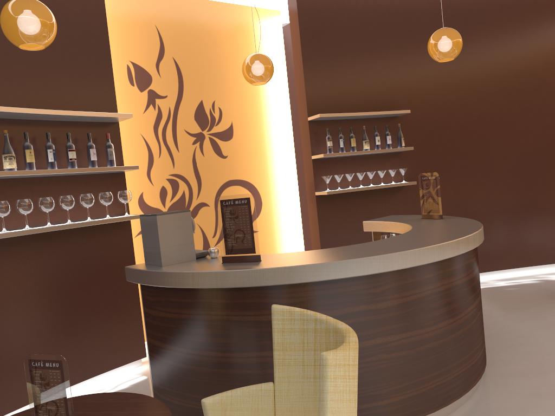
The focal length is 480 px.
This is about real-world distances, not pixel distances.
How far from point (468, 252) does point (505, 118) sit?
3867mm

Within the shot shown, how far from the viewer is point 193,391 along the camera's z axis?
2.94 m

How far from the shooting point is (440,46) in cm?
419

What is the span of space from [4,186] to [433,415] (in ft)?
11.0

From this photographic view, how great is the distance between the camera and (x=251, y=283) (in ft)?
8.74

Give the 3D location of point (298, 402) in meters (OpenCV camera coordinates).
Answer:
(0.09, 0.84, 2.07)

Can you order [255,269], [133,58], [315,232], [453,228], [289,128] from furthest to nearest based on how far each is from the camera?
[289,128]
[315,232]
[133,58]
[453,228]
[255,269]

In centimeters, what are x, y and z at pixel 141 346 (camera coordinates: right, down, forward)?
(-124, 126, 436)

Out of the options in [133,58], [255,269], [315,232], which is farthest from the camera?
[315,232]

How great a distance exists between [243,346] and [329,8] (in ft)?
14.4

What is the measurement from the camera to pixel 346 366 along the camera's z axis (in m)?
1.54

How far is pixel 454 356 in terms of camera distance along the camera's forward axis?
3011 millimetres

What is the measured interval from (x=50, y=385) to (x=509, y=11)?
6764 millimetres

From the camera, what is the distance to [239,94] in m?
5.92

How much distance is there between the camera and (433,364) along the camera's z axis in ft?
9.51

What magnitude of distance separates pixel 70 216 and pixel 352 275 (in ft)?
8.16

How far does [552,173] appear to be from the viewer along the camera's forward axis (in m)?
6.41

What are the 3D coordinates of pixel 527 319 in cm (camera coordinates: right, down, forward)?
(243, 108, 466)

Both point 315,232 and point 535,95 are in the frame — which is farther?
point 535,95

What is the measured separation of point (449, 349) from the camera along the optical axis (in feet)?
9.77

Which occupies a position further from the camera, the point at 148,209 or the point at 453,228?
the point at 148,209

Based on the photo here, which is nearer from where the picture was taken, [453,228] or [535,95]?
[453,228]

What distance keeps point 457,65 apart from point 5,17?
5.28 m
